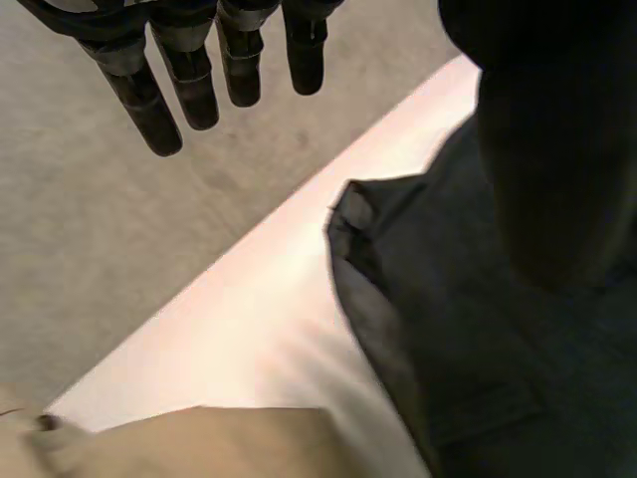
(1) Report the depth value at the surface at (324, 215). In inches, please.
Solution: 22.6
(2) How far away from the viewer does the surface at (402, 431) sit? In inches, please.
Solution: 9.1
(3) Tell me how much more distant the surface at (235, 167) is than the surface at (21, 48). In inches, please.
Solution: 6.8
(4) Please give distance of the surface at (402, 431) from the surface at (21, 48). In inches, please.
Solution: 26.4
